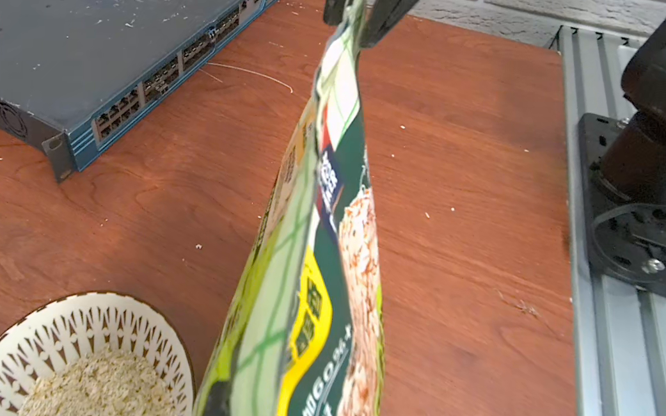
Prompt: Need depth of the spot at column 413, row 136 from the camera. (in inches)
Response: 18.4

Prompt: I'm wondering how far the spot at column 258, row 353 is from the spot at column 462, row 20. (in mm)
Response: 713

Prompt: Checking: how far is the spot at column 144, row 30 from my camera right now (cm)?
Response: 42.5

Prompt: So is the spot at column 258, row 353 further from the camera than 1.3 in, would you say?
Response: yep

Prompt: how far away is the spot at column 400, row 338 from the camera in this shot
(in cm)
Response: 32.5

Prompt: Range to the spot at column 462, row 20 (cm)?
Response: 68.9

